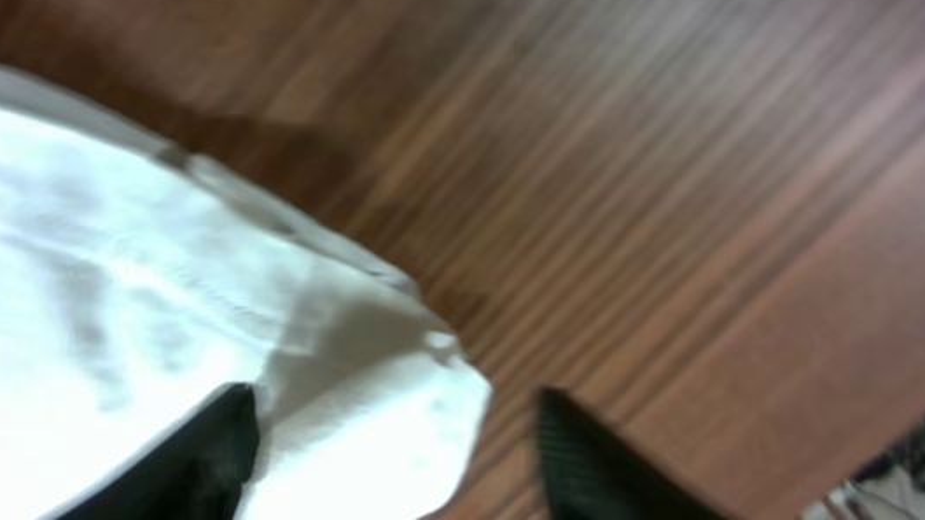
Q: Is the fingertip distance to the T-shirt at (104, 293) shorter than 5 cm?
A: no
